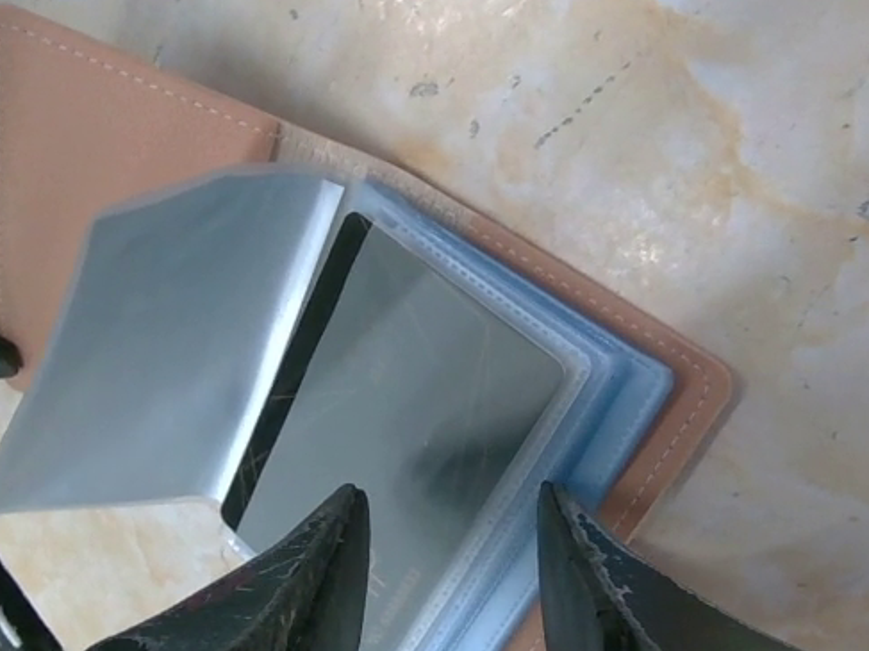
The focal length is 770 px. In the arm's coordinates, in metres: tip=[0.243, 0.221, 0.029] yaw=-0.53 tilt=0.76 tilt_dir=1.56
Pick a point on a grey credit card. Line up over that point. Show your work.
Grey credit card: pixel (423, 396)
Spot straight below the gripper: (469, 486)
Gap right in the image ≈ -0.011 m
Gap up in the image ≈ 0.018 m
Image right, in the arm's axes = (cos(yaw), sin(yaw)) = (cos(-0.53), sin(-0.53)) = (0.863, -0.506)
Image up, in the arm's axes = (-sin(yaw), cos(yaw)) = (0.506, 0.863)
Move = gap right × image right + gap up × image up = -0.011 × (0.863, -0.506) + 0.018 × (0.506, 0.863) = (0.000, 0.021) m
Goal = tip + move = (0.243, 0.221) + (0.000, 0.021) = (0.243, 0.242) m
Length of the move = √(0.000² + 0.021²) = 0.021 m
Lined up before the move (within 0.02 m)? 0.021 ≥ 0.02, so no
